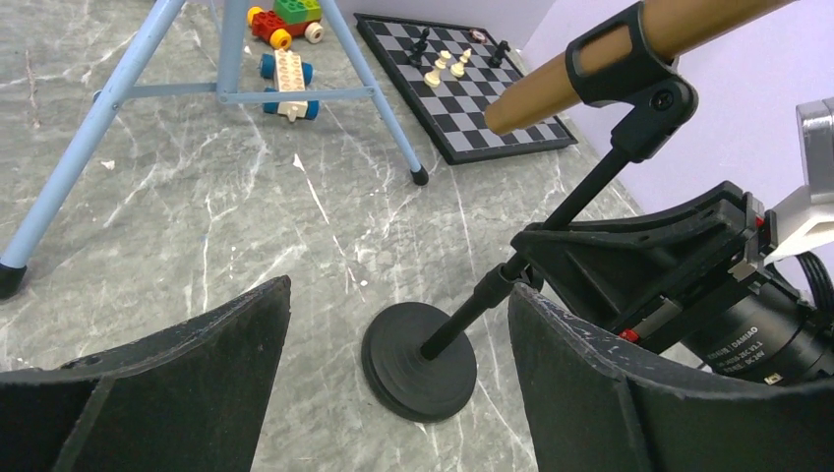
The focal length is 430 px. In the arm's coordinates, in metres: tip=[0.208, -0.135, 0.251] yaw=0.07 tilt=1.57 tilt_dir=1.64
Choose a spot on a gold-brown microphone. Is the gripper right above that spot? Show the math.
Gold-brown microphone: at (685, 24)
Going straight down, the gripper lands at: (272, 443)
Gap right in the image ≈ 0.096 m
Gap up in the image ≈ 0.115 m
Image right, in the arm's axes = (cos(yaw), sin(yaw)) = (cos(0.07), sin(0.07)) = (0.998, 0.070)
Image up, in the arm's axes = (-sin(yaw), cos(yaw)) = (-0.070, 0.998)
Move = gap right × image right + gap up × image up = 0.096 × (0.998, 0.070) + 0.115 × (-0.070, 0.998) = (0.088, 0.121) m
New position = tip + move = (0.208, -0.135) + (0.088, 0.121) = (0.296, -0.014) m
Distance to move = √(0.088² + 0.121²) = 0.150 m
Lined up (within 0.02 m)? 0.150 ≥ 0.02, so no
